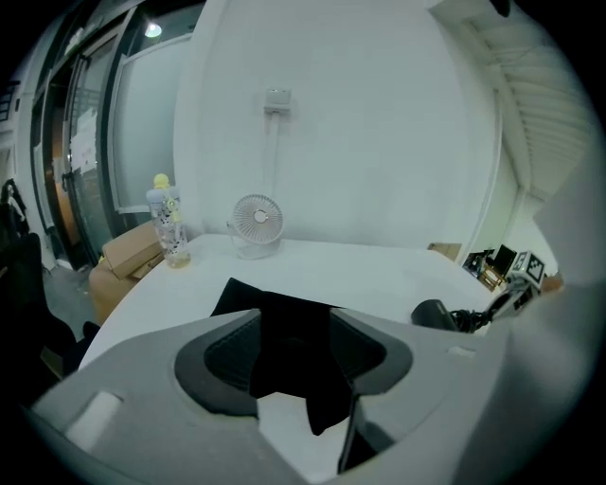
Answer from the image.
[INFO] viewer distance to pixel (362, 233): 664mm
[INFO] lens-to-pixel (365, 143) distance: 481mm
[INFO] Distance (pixel (362, 233), pixel (369, 174)): 274mm
[INFO] line length pixel (279, 218) to pixel (365, 143): 459mm
[INFO] depth of pixel (395, 234): 703mm
